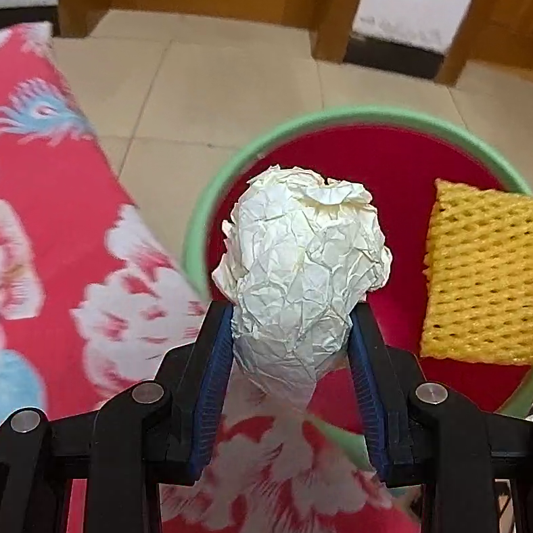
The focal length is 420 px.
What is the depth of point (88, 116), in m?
1.001
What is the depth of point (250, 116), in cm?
110.8
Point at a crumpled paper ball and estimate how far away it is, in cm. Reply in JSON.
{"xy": [304, 258], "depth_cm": 10.7}
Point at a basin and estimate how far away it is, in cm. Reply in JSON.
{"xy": [477, 147], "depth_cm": 29.0}
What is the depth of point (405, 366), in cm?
9.1
